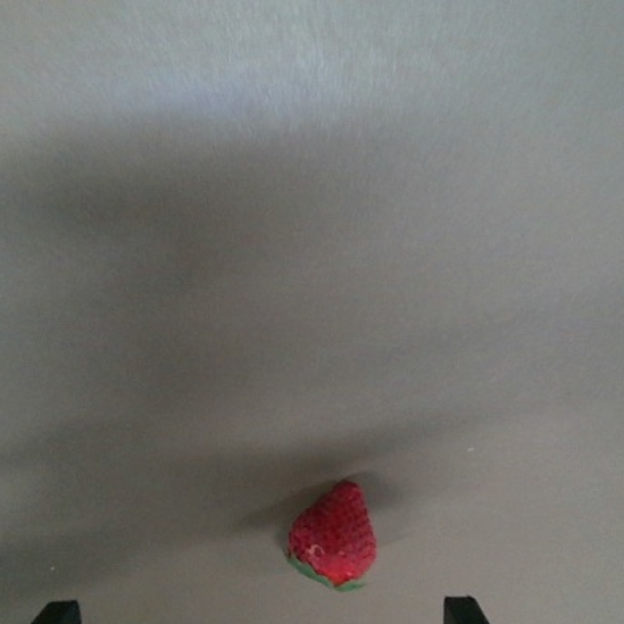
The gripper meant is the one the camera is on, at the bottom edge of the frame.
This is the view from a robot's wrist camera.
1. gap between jaw tips and the red strawberry? Reply in plain English.
The distance separating the red strawberry from the fingertips is 0.054 m.
